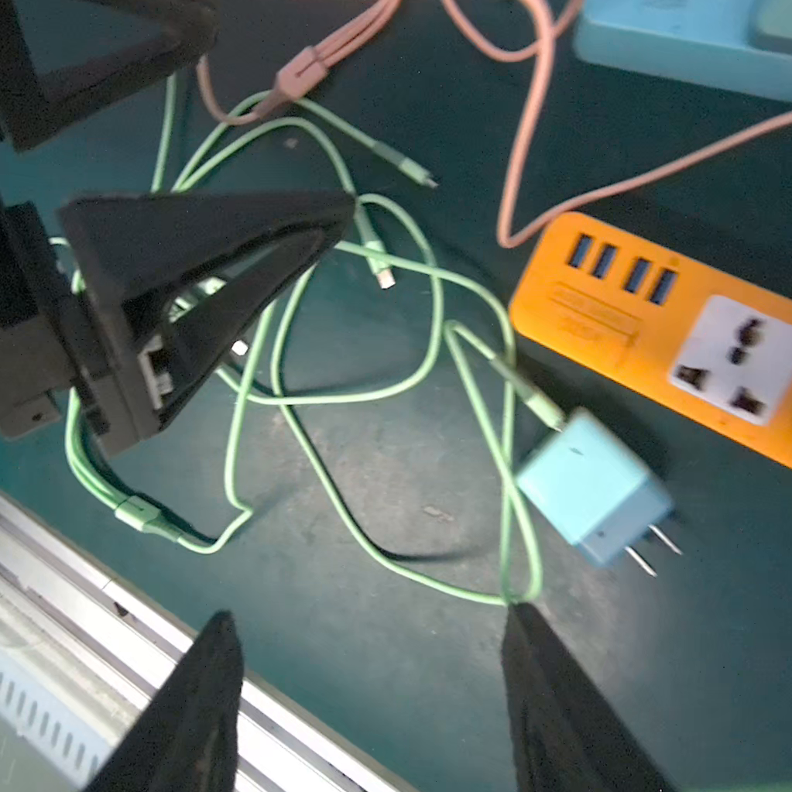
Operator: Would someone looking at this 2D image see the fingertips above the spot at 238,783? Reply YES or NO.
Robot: YES.
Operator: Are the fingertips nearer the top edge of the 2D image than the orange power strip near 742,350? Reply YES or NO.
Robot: NO.
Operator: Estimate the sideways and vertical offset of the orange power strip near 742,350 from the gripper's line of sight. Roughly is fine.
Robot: Approximately 134 mm to the right and 6 mm up.
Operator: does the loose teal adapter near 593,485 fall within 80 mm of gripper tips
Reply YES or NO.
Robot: NO
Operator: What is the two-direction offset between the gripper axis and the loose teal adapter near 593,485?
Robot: Aligning the claw with the loose teal adapter near 593,485 in the tool frame takes 91 mm to the right and 48 mm down.
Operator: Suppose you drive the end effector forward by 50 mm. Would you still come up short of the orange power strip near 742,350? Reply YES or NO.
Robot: YES
